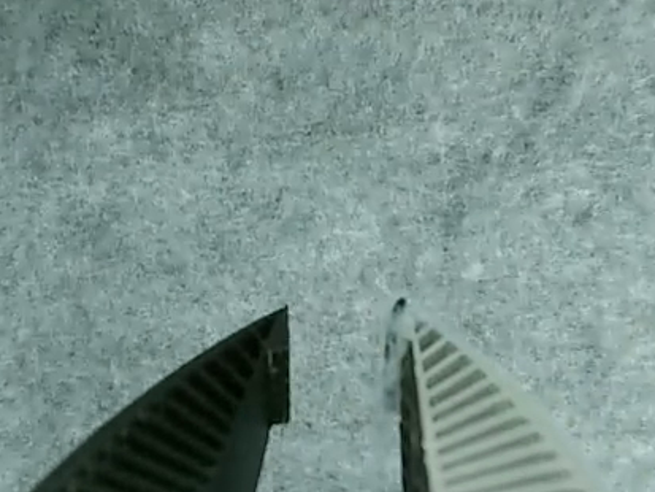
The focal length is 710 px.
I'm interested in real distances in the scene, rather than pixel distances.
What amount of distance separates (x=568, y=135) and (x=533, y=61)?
0.022m

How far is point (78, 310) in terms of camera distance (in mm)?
223

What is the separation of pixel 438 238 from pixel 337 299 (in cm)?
3.5

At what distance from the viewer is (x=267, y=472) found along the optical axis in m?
0.236

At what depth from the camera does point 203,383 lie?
10.9cm

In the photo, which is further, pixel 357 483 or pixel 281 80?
pixel 357 483

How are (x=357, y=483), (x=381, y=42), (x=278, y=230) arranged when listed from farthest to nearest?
1. (x=357, y=483)
2. (x=278, y=230)
3. (x=381, y=42)

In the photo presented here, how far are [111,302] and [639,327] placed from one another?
0.157 m

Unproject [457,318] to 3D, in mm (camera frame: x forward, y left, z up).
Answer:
(212, -38, -21)

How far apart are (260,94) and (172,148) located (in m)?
0.030

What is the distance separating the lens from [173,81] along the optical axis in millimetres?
197

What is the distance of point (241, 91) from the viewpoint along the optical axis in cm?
19.6

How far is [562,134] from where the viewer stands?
7.54 inches

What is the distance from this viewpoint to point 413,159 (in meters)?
0.198

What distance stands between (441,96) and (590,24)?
41 millimetres

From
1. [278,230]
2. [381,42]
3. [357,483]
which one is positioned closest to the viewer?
[381,42]

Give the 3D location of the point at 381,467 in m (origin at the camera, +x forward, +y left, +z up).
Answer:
(0.231, -0.017, -0.070)

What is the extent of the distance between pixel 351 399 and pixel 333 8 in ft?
0.381

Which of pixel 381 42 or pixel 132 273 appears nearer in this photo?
pixel 381 42

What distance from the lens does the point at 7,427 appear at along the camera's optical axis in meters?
0.240

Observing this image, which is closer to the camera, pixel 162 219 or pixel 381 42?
pixel 381 42

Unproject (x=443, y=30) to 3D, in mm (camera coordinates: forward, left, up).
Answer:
(186, -30, 56)

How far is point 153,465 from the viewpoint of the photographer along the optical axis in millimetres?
92
